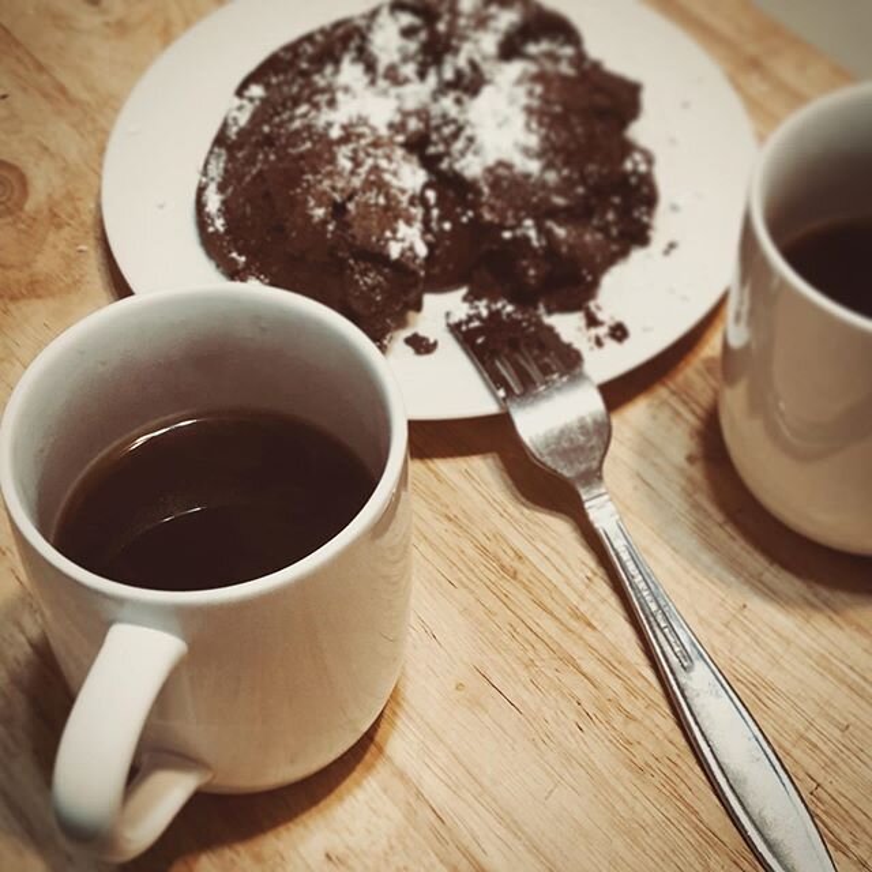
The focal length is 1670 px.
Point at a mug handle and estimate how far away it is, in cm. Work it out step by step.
Position in the image: (115, 748)
Edge pixels: (109, 860), (136, 626)
Span in pixels = √((136 - 109)² + (860 - 626)²) = 236 px
Real span ≈ 4.8 cm
Distance from the camera = focal length · real span / span in pixels = 1670 · 4.8 / 236 = 34.0 cm
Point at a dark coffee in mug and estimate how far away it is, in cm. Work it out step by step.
Position in the image: (210, 502)
Edge pixels: (55, 532), (368, 472)
Span in pixels = √((368 - 55)² + (532 - 472)²) = 319 px
Real span ≈ 7.8 cm
Distance from the camera = focal length · real span / span in pixels = 1670 · 7.8 / 319 = 40.8 cm
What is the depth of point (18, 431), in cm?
37.2
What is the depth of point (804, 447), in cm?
44.6
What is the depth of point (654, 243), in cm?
53.1
